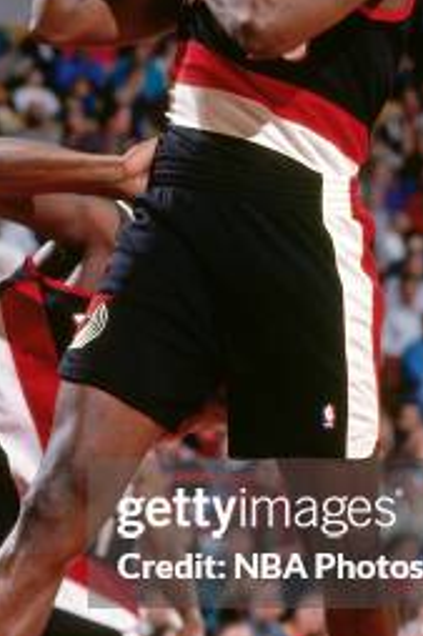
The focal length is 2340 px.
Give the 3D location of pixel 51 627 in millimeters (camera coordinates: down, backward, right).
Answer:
(836, -6342, -433)

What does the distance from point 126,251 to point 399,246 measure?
36.9 ft

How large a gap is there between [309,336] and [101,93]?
39.0 feet

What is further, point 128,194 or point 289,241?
point 128,194

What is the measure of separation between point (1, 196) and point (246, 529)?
1067mm

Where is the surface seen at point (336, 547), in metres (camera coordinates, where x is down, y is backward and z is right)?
(0.50, -5.08, 0.27)

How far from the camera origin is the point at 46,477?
4.55 m

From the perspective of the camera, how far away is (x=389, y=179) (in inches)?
671

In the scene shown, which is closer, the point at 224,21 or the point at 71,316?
the point at 224,21

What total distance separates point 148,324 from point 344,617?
33.9 inches

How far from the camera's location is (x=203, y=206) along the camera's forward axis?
476 centimetres

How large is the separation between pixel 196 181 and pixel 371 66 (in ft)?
1.53

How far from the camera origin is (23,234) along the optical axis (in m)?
14.2

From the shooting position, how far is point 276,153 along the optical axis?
15.8 ft

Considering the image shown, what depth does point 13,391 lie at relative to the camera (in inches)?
217

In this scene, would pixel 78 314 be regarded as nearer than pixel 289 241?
No

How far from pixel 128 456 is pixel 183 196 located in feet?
1.86

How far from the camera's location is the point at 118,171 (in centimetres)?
558

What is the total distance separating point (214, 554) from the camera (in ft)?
18.1

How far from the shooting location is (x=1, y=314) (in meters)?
5.64

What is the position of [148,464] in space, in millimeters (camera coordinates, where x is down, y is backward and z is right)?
(399, -6386, -171)
